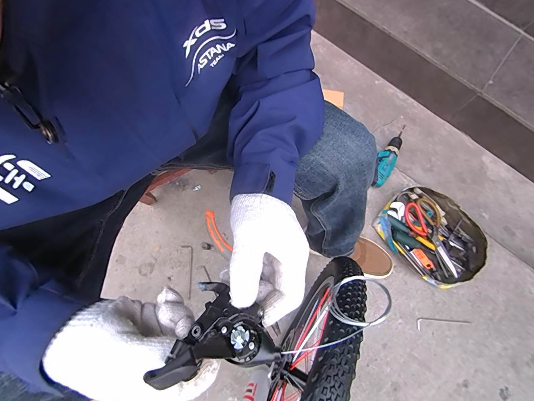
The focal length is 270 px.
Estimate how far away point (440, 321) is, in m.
0.78
